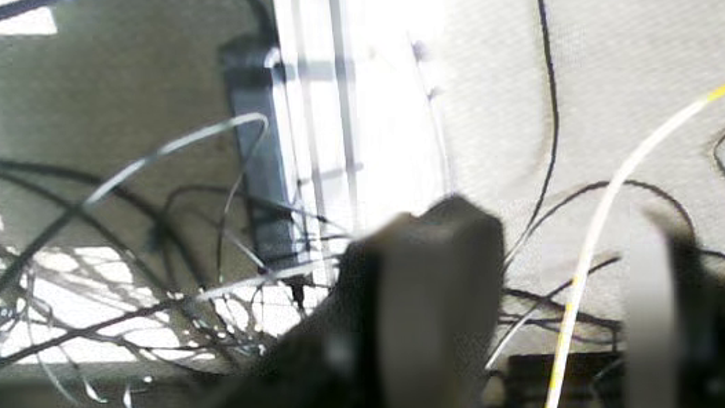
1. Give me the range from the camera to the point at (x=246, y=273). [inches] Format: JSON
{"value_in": 33}
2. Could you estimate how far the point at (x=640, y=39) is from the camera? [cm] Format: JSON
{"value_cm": 67}
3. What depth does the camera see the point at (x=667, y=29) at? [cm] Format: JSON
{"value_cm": 66}
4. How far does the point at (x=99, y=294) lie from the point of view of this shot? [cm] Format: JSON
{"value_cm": 88}
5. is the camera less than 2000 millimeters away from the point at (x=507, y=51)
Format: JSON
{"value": true}
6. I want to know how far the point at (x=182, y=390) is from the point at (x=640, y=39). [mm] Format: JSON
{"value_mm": 617}
